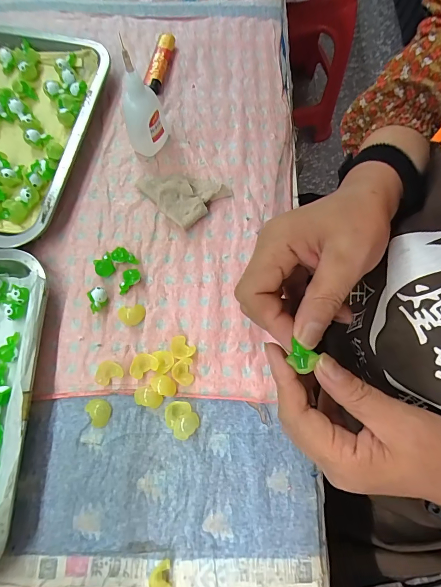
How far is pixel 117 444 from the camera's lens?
0.919 ft

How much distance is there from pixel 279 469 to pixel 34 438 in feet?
0.667

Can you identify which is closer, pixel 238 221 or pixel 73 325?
pixel 73 325

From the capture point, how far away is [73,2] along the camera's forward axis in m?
0.428

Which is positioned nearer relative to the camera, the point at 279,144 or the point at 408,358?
the point at 408,358

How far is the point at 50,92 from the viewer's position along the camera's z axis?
0.375 metres

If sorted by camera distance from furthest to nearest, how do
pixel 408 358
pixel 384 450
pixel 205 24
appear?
pixel 205 24 > pixel 408 358 > pixel 384 450

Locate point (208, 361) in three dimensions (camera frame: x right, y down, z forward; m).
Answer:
(-0.010, 0.060, 0.303)

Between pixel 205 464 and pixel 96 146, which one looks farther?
pixel 96 146

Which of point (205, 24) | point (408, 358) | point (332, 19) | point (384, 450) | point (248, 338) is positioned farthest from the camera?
point (332, 19)

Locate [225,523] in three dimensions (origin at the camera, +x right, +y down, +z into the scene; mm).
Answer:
(4, 177, 264)

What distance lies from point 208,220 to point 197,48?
0.217m

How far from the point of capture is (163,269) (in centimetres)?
33.1

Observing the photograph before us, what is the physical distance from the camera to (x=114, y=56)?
408mm

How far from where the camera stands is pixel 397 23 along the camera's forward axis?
4.306 feet

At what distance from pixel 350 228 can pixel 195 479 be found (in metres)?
0.221

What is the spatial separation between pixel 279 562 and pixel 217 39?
515 millimetres

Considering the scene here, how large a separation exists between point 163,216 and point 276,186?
0.397 ft

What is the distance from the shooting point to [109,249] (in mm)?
338

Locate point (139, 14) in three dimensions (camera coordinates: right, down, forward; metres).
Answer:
(-0.098, -0.338, 0.414)

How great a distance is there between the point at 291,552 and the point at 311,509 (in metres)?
0.033

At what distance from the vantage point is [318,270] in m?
0.222

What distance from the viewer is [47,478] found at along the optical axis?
0.901 feet
